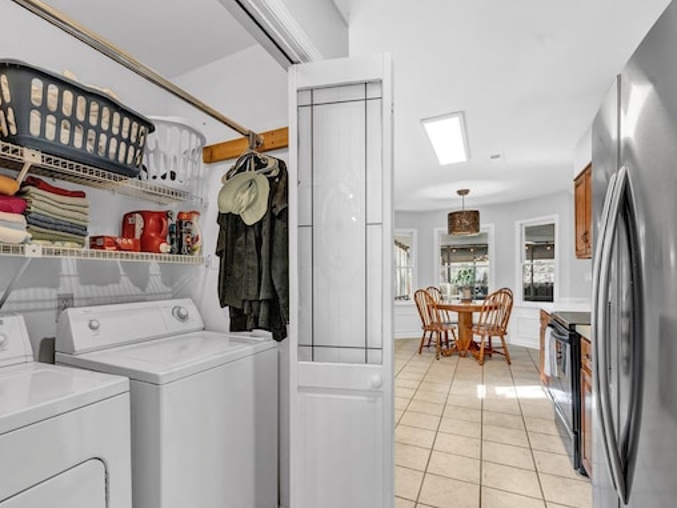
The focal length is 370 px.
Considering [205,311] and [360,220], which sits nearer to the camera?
[360,220]

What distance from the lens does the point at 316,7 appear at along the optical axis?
5.17ft

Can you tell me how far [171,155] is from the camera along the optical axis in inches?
76.5

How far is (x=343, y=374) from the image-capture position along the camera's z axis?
4.80ft

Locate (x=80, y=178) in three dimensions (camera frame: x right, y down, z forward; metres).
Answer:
(-1.13, -0.33, 1.56)

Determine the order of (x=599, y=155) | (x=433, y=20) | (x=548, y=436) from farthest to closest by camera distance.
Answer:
(x=548, y=436), (x=433, y=20), (x=599, y=155)

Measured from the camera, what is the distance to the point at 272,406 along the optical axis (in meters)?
1.83

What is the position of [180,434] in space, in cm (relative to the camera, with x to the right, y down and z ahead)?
(-57, 65, 129)

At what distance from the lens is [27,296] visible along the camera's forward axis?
5.11ft

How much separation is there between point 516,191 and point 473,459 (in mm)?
4499

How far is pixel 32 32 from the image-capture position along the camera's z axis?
165cm

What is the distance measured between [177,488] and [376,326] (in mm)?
933

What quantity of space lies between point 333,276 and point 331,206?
29 cm

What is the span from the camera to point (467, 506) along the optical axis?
6.71ft

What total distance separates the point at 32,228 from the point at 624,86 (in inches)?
73.9

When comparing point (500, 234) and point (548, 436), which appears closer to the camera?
point (548, 436)

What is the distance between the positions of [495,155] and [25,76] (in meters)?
3.99

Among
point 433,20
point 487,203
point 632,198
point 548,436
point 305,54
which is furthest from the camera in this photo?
point 487,203

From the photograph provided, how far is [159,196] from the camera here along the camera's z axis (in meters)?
1.89

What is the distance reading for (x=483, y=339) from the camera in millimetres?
5177

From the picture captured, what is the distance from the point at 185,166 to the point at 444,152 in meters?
2.76

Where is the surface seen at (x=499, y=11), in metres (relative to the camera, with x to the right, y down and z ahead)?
(0.75, -1.15, 1.88)

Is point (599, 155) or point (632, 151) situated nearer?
point (632, 151)
